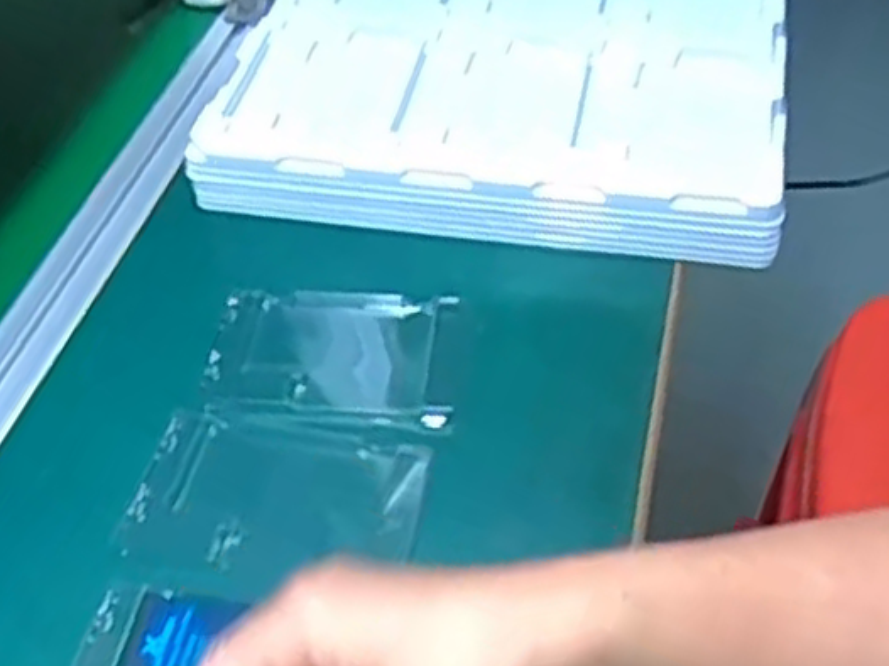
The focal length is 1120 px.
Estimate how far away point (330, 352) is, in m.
0.55
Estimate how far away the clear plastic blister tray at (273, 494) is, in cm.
49.6
